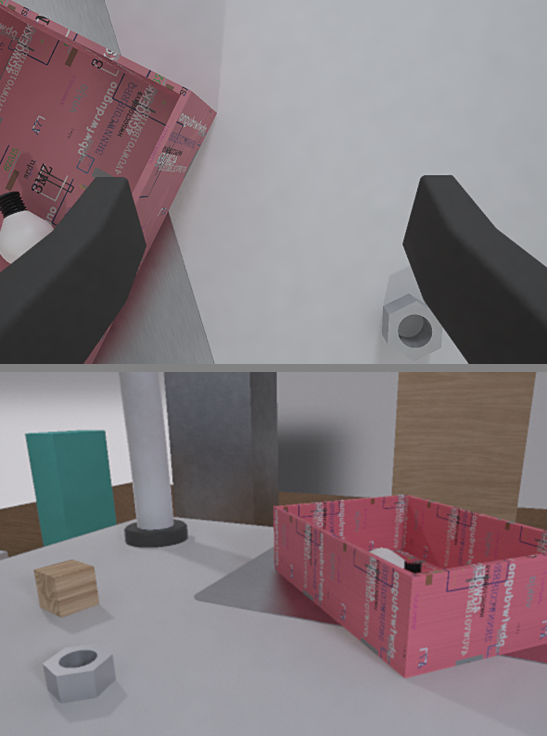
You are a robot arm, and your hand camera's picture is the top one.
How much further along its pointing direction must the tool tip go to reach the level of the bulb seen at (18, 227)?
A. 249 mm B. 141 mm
B.
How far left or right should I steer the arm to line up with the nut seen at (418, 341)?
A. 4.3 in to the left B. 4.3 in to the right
B.
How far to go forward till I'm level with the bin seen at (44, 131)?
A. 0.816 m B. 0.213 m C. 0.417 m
B.
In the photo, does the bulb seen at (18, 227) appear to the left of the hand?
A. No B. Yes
B.
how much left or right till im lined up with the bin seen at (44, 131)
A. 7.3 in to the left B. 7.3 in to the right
A.
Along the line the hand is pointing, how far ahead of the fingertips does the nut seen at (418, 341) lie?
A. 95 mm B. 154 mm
A.
